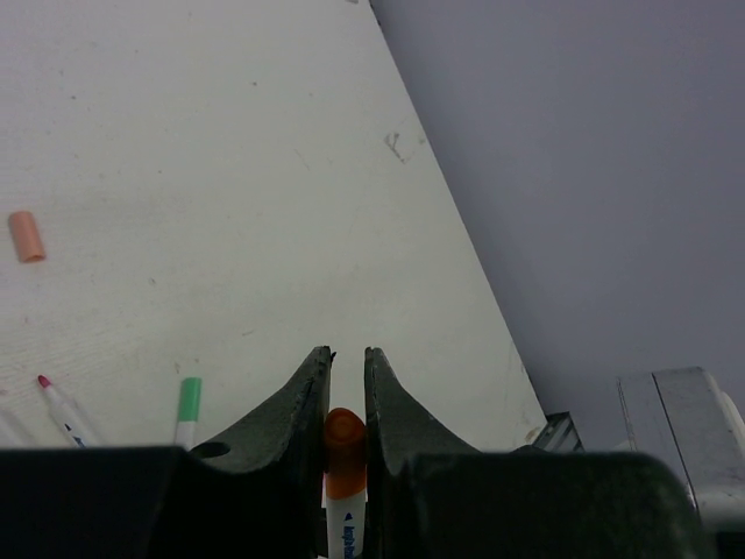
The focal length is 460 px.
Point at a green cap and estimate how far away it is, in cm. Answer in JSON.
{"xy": [190, 384], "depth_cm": 31.8}
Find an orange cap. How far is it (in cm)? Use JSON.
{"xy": [21, 221], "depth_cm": 27.7}
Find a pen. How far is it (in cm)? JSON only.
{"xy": [73, 422], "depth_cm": 26.6}
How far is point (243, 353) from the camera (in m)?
0.361
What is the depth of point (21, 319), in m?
0.268
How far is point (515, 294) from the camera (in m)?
0.695
